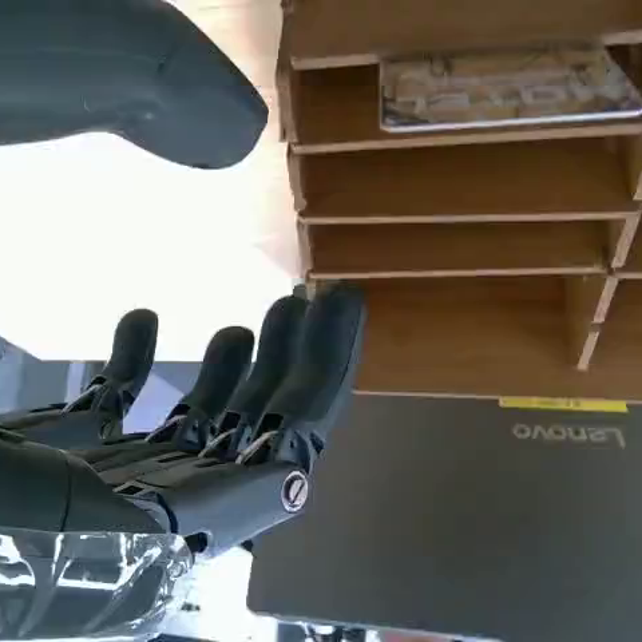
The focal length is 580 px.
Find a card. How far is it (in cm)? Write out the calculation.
Pixel: (510, 87)
Opposite edges: (380, 97), (631, 79)
Apparent span = √((631 − 380)² + (97 − 79)²) = 252 px
Physical span ≈ 5.5 cm
Depth = focal length × physical span / apparent span = 580 × 5.5 / 252 = 12.7 cm
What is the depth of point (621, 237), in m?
0.182
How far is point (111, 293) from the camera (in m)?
0.527
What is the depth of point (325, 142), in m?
0.175
